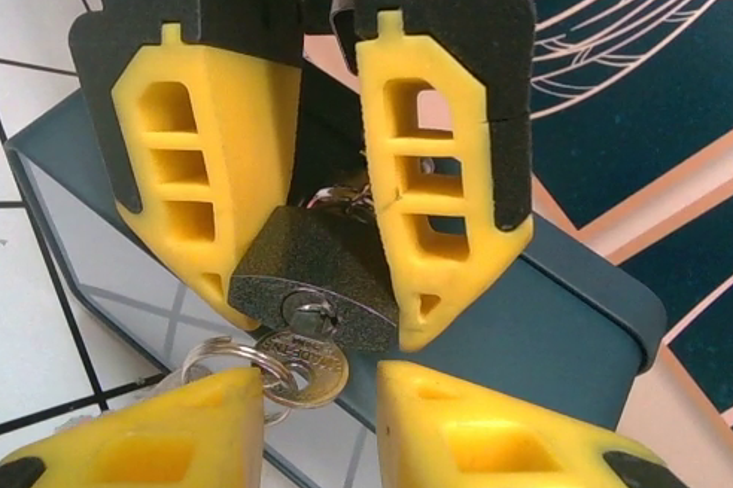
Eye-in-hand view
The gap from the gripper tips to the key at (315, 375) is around 0.018 meters.
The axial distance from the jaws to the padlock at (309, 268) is 0.021 meters.
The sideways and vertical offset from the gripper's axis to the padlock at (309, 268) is 0.001 meters left and 0.009 meters up.
